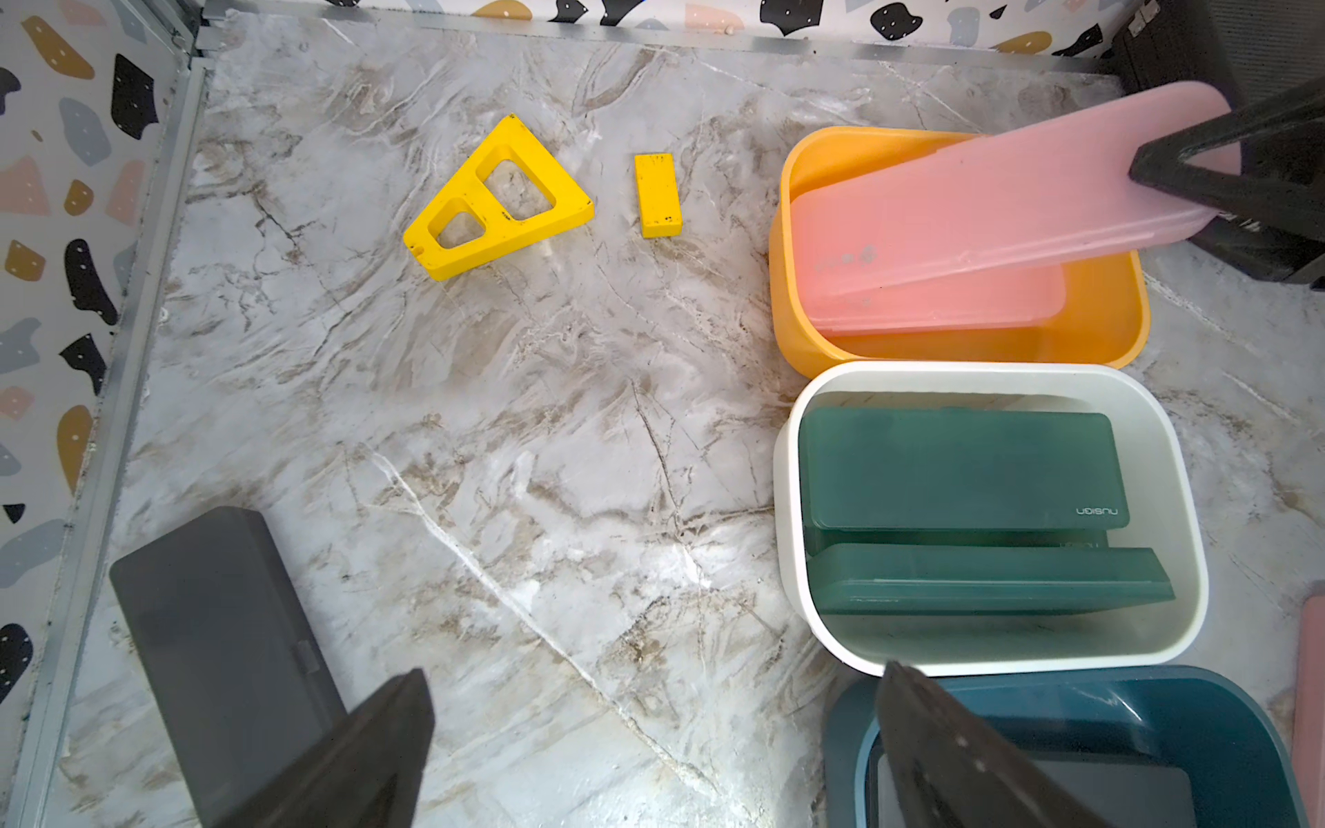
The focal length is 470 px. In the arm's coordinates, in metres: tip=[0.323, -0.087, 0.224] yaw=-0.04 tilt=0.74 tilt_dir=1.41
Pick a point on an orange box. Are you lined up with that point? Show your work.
Orange box: pixel (1101, 326)
Spot straight below the gripper: (621, 607)
Offset right in the image ≈ 0.332 m
Offset up in the image ≈ 0.175 m
Image right, in the arm's axes = (cos(yaw), sin(yaw)) = (cos(-0.04), sin(-0.04)) = (0.999, -0.040)
Image up, in the arm's axes = (-sin(yaw), cos(yaw)) = (0.040, 0.999)
Move = offset right · image right + offset up · image up = 0.332 · (0.999, -0.040) + 0.175 · (0.040, 0.999) = (0.339, 0.162) m
Goal = tip + move = (0.323, -0.087) + (0.339, 0.162) = (0.662, 0.075) m
Distance to move = √(0.339² + 0.162²) = 0.376 m
Lined up (within 0.02 m)? 0.376 ≥ 0.02, so no
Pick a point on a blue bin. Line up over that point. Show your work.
Blue bin: pixel (1180, 717)
Spot straight below the gripper: (621, 607)
Offset right in the image ≈ 0.342 m
Offset up in the image ≈ -0.060 m
Image right, in the arm's axes = (cos(yaw), sin(yaw)) = (cos(-0.04), sin(-0.04)) = (0.999, -0.040)
Image up, in the arm's axes = (-sin(yaw), cos(yaw)) = (0.040, 0.999)
Move = offset right · image right + offset up · image up = 0.342 · (0.999, -0.040) + (-0.060) · (0.040, 0.999) = (0.339, -0.074) m
Goal = tip + move = (0.323, -0.087) + (0.339, -0.074) = (0.662, -0.161) m
Distance to move = √(0.339² + (-0.074)²) = 0.347 m
Lined up to begin with (within 0.02 m)? 0.347 ≥ 0.02, so no
